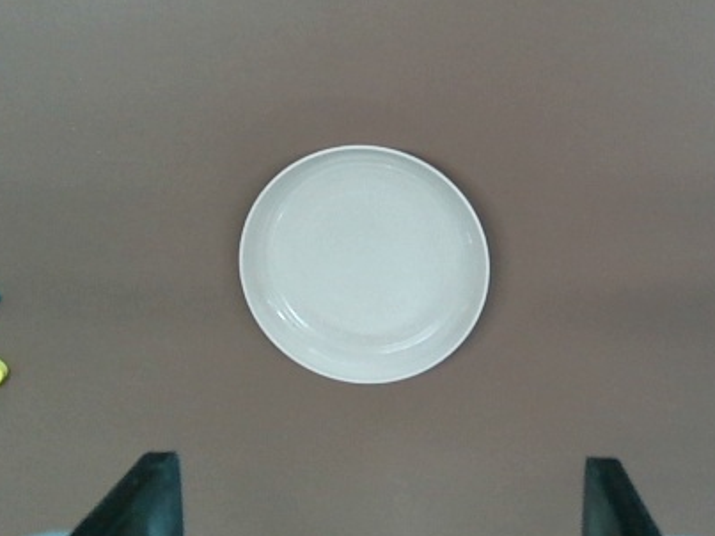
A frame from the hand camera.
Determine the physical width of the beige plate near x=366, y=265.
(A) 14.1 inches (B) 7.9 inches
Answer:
(B)
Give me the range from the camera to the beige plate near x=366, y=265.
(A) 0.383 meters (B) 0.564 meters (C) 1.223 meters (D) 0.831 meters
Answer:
(B)
